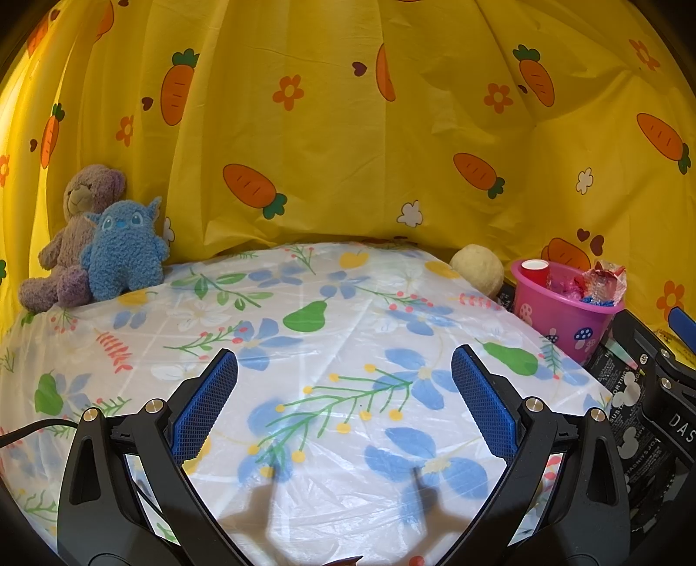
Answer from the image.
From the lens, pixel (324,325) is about 35cm away.
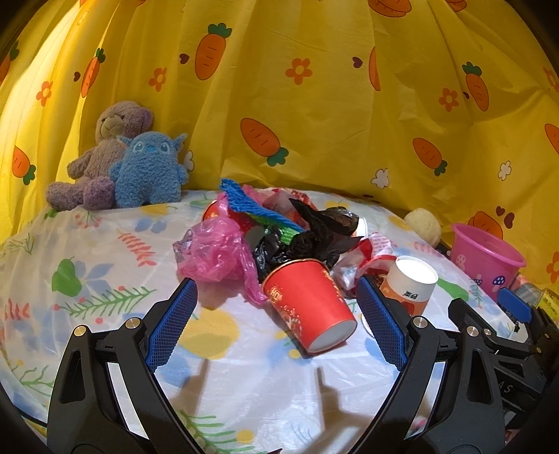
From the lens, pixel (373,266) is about 24cm away.
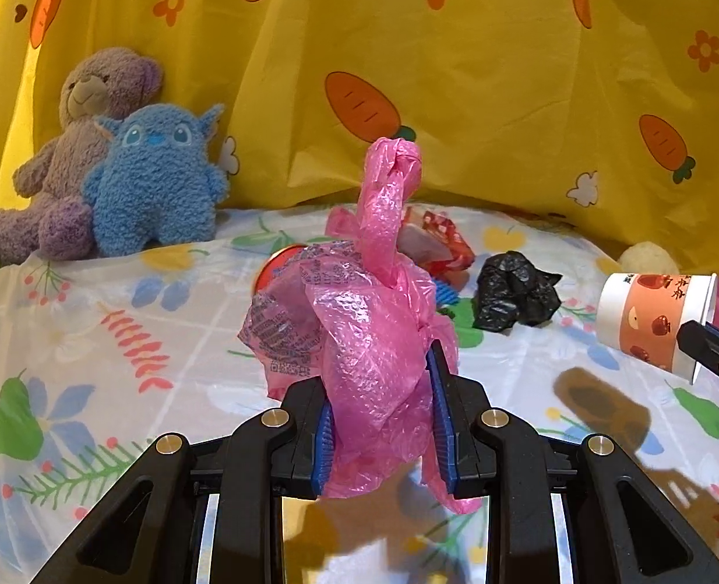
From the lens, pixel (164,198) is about 37cm away.
